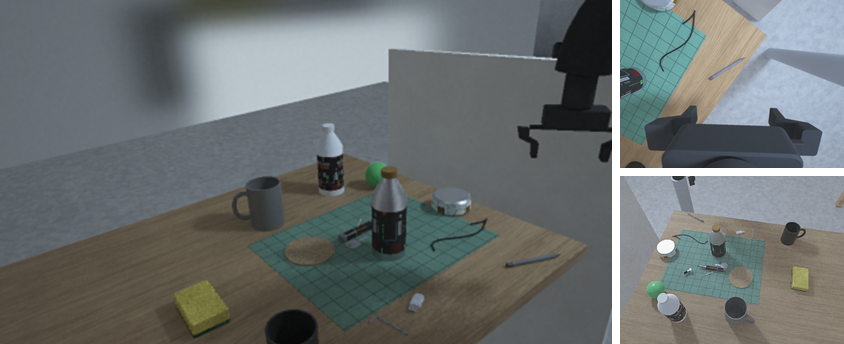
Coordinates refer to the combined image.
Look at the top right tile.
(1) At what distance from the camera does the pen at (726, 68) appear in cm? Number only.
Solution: 34.8
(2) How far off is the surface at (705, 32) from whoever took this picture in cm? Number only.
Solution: 33.0
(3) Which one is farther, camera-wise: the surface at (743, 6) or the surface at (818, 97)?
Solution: surface at (818, 97)
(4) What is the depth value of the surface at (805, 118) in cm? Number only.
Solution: 139.0
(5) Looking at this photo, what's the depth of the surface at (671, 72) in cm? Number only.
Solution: 36.2
